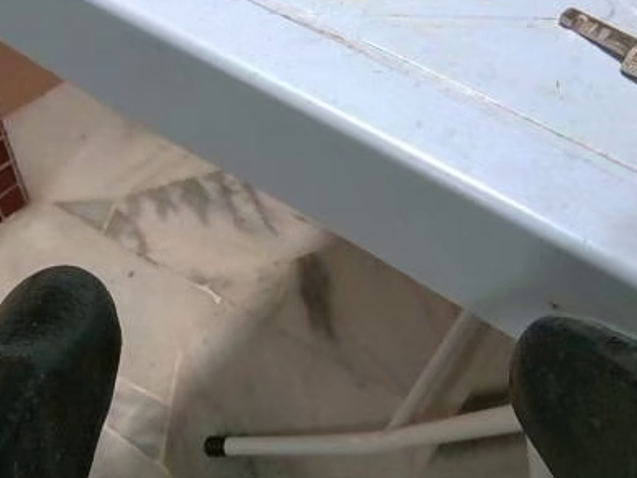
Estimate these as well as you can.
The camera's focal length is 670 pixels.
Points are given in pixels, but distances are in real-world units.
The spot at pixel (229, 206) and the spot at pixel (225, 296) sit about 180 mm from each other.
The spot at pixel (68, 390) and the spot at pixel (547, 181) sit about 130 mm from each other.
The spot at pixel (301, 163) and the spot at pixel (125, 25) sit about 69 mm from each other.
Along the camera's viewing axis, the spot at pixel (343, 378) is 921 mm out.
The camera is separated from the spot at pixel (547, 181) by 169 mm.
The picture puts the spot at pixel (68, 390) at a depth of 75 mm.
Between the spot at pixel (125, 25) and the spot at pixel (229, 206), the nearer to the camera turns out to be the spot at pixel (125, 25).
